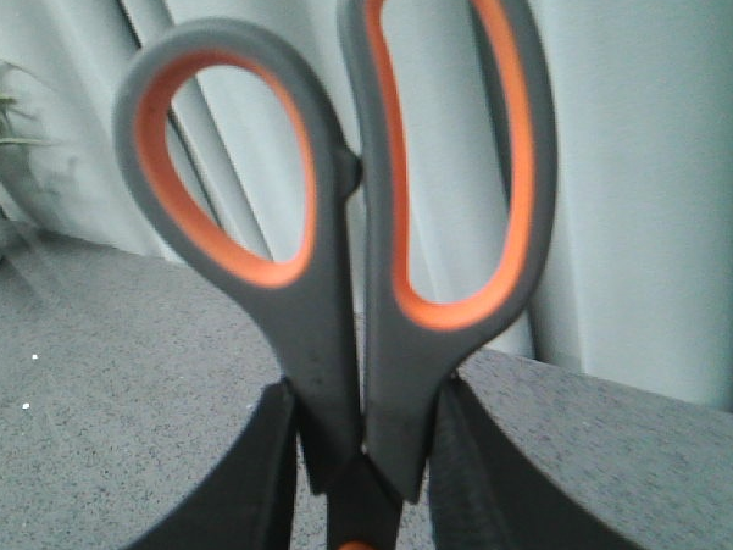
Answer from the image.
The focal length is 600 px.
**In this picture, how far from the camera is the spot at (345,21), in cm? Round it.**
Maybe 10 cm.

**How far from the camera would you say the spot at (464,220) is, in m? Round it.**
Somewhere near 0.42 m.

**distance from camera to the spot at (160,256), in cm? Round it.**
77 cm.

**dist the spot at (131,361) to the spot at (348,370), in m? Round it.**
0.54 m or so.

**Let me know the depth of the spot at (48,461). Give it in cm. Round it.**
The spot at (48,461) sits about 50 cm away.

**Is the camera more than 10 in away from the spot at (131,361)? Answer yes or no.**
Yes.

